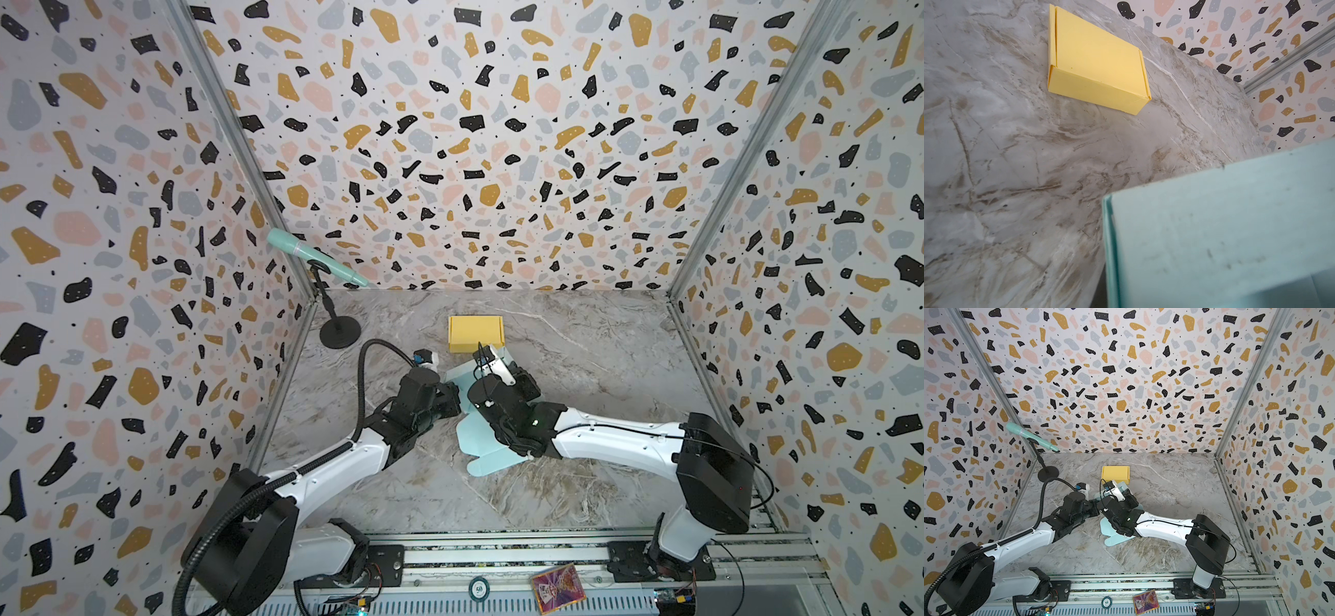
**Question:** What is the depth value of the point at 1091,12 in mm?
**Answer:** about 352 millimetres

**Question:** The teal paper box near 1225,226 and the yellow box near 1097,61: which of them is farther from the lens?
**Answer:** the yellow box

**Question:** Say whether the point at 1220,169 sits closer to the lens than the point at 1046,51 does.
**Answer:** yes

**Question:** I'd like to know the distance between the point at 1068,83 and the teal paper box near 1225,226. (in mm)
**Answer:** about 230 millimetres

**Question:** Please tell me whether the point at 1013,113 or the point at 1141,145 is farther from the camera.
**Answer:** the point at 1141,145

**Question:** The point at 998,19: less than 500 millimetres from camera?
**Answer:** yes

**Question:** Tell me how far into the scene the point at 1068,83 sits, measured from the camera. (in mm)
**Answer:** about 228 millimetres

